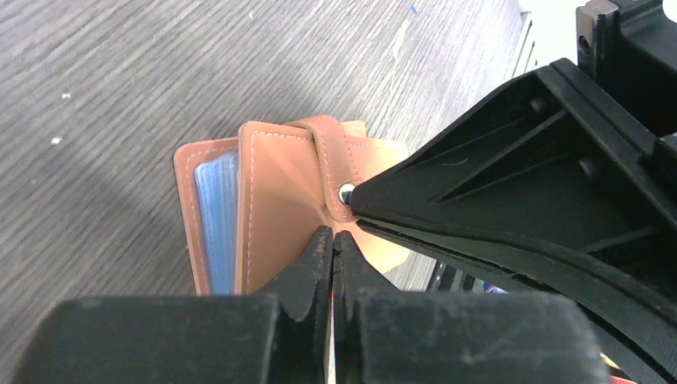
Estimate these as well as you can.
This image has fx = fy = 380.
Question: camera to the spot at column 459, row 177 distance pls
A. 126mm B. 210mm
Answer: A. 126mm

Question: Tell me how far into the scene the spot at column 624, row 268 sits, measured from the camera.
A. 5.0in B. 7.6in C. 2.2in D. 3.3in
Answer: D. 3.3in

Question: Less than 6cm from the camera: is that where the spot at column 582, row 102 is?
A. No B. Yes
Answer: A. No

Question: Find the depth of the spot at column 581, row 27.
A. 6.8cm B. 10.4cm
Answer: B. 10.4cm

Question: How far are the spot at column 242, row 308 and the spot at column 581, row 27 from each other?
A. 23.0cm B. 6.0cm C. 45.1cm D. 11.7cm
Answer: D. 11.7cm

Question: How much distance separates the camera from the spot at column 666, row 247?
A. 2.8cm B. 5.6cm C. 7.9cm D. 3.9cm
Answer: C. 7.9cm

